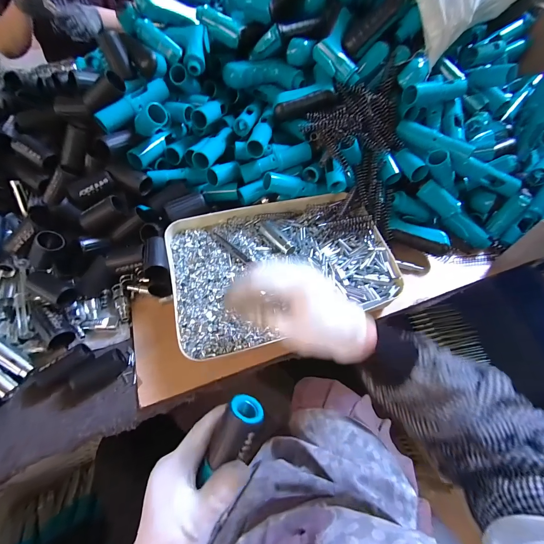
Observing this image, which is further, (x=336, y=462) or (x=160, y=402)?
(x=336, y=462)

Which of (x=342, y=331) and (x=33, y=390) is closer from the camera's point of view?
(x=342, y=331)

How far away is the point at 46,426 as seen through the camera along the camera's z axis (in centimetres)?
35.4

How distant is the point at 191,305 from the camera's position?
14.68 inches

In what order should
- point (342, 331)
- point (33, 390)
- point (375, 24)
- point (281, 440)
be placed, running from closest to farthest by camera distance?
point (342, 331), point (33, 390), point (375, 24), point (281, 440)

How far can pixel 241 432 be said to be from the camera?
0.760 ft

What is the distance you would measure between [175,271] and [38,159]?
275 millimetres

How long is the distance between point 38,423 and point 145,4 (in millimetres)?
647

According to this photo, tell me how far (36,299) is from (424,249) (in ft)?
2.02

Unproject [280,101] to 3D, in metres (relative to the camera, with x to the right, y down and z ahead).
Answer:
(0.014, -0.281, 0.454)

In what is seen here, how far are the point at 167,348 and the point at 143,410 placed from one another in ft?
0.28

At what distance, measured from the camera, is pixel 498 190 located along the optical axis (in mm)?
470

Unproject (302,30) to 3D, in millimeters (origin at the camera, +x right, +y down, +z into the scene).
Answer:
(53, -414, 471)

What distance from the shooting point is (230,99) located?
0.52 metres

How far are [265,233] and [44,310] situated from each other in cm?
33.5

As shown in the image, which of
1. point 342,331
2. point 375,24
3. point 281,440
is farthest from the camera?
point 281,440

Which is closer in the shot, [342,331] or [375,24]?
[342,331]

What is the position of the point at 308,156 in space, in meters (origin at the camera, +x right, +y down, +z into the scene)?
(0.062, -0.193, 0.461)

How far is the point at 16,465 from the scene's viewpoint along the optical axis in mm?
333

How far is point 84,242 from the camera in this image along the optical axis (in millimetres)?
401

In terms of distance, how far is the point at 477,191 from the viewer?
0.49m

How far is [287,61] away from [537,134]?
47.6 centimetres

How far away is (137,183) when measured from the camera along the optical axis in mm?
426
